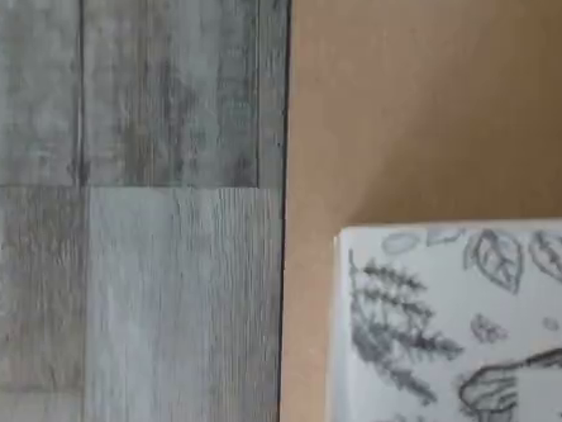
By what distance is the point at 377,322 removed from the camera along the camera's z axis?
0.374 ft

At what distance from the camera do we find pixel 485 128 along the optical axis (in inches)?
11.55

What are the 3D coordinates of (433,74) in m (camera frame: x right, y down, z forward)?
(0.060, -0.054, 0.295)

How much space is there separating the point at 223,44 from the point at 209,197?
75 millimetres

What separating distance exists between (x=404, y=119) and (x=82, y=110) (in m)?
0.167

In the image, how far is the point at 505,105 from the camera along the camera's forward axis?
29.3 cm

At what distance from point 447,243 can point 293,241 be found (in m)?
0.186

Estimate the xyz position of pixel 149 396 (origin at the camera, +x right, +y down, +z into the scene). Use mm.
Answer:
(-62, 88, 370)

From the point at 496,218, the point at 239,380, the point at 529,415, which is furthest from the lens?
the point at 239,380

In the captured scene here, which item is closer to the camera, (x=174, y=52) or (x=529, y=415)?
(x=529, y=415)

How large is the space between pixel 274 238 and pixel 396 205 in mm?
92

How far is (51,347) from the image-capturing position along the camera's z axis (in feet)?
1.223

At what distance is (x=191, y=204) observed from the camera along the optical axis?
37.3cm

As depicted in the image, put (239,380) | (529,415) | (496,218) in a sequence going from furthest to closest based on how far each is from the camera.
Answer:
(239,380)
(496,218)
(529,415)

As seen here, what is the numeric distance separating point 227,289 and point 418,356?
0.862ft

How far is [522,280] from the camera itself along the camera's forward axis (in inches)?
4.38

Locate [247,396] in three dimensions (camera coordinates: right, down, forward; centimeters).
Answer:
(-1.6, 8.8, 36.8)

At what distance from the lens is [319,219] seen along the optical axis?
296mm

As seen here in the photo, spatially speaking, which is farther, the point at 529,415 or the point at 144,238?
the point at 144,238

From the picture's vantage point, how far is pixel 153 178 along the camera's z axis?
37.5 cm

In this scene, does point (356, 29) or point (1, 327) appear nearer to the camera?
point (356, 29)

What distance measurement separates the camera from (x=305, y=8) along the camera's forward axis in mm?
300

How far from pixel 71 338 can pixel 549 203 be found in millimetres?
228
